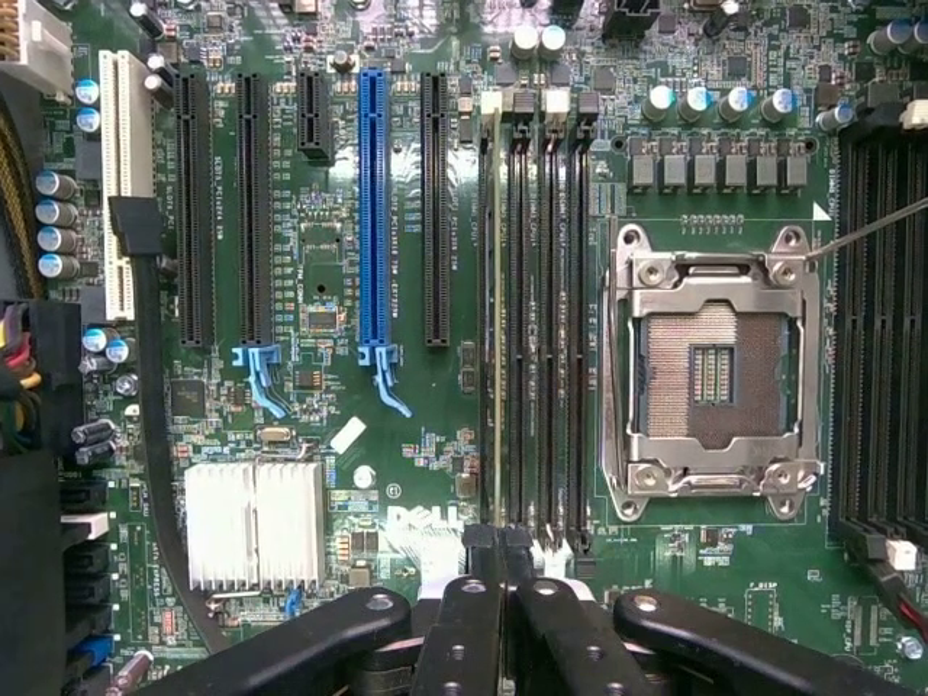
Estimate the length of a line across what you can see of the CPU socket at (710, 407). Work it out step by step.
Real span ≈ 8.3 cm
Edges: (709, 253), (711, 494)
Span in the image = √((711 - 709)² + (494 - 253)²) = 241 px
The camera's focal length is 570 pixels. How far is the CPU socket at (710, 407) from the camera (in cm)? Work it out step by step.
Depth = focal length · real span / span in the image = 570 · 8.3 / 241 = 19.6 cm
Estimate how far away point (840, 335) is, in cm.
19.8
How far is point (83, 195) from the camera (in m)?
0.195
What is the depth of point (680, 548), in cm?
20.2
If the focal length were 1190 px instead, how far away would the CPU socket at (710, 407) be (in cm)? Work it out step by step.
Depth = focal length · real span / span in the image = 1190 · 8.3 / 241 = 41.0 cm
